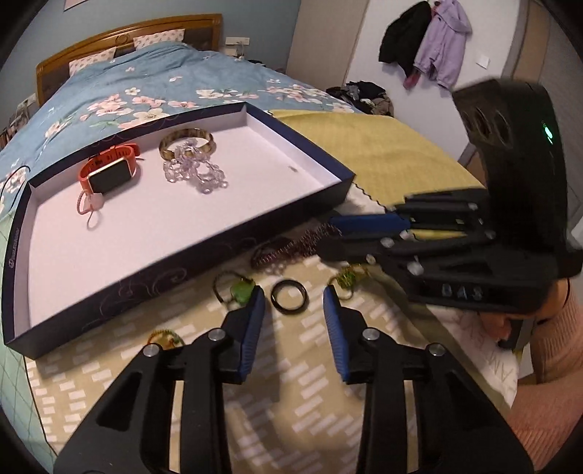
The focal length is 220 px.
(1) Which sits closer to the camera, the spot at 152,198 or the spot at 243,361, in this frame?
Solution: The spot at 243,361, I think.
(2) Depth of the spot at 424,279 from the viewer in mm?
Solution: It's roughly 85 mm from the lens.
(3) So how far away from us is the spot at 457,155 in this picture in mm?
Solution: About 1145 mm from the camera.
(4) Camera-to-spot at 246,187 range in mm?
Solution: Around 188 mm.
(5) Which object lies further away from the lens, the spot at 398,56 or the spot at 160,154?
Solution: The spot at 398,56 is farther.
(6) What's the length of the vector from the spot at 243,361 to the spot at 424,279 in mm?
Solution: It's about 80 mm.
